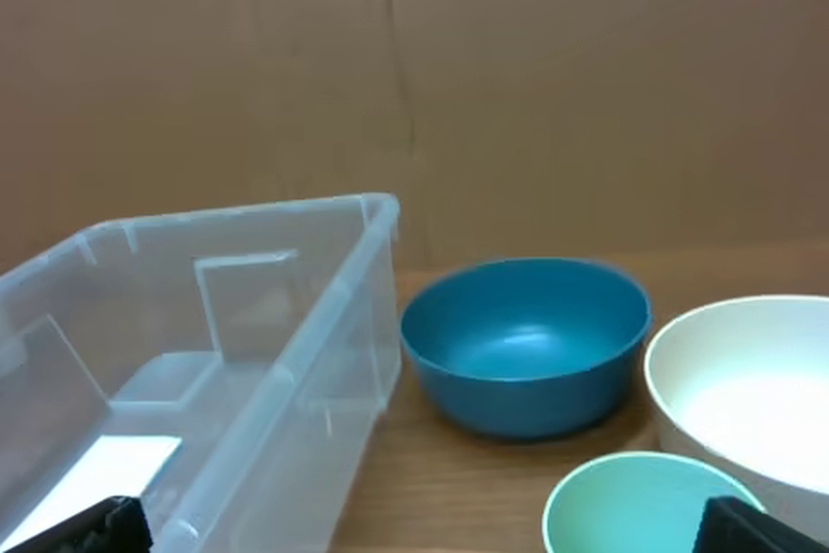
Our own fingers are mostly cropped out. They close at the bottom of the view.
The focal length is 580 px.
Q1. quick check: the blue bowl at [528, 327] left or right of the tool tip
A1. Right!

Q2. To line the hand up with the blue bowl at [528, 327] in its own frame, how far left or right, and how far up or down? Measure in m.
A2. It's 0.090 m right and 0.130 m down in the gripper's frame.

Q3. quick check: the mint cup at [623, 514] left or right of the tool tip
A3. Right!

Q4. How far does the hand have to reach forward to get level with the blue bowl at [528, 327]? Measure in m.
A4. About 0.354 m, forward only.

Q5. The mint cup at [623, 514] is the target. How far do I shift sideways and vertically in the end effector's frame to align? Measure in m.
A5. To line the gripper up with the mint cup at [623, 514] in its own frame, it should move 0.089 m right and 0.108 m down.

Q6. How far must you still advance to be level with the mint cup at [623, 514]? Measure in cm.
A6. Close to 12.0 cm.

